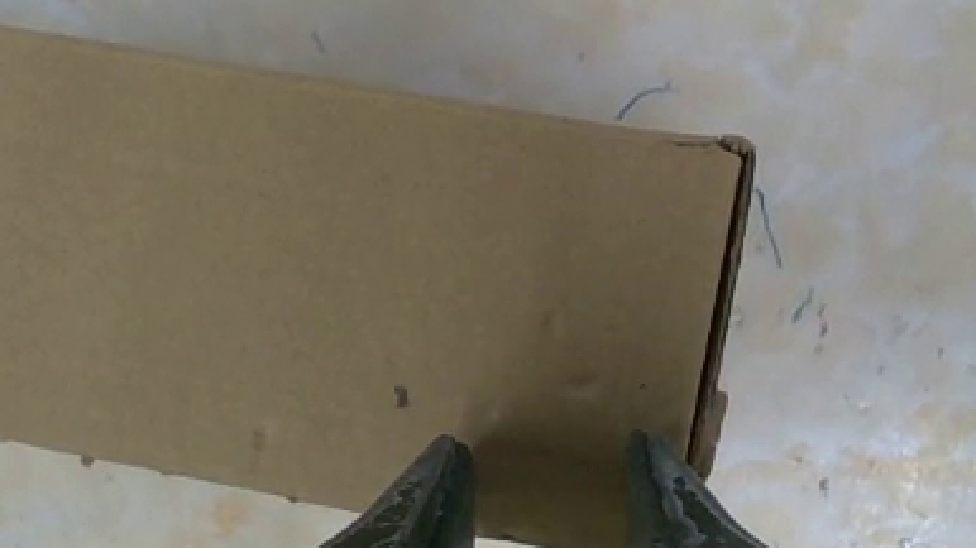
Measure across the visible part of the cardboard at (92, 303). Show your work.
Physical size ≈ 5.9 cm
Edges: (69, 450), (133, 51)
Apparent size = √((133 - 69)² + (450 - 51)²) = 404 px
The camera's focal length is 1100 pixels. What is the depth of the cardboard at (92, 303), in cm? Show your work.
Distance from the camera = focal length · physical size / apparent size = 1100 · 5.9 / 404 = 16.1 cm
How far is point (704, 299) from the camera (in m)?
0.152
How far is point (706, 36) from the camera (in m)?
0.335
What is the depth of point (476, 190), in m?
0.154
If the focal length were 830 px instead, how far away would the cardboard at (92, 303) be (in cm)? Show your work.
Distance from the camera = focal length · physical size / apparent size = 830 · 5.9 / 404 = 12.1 cm
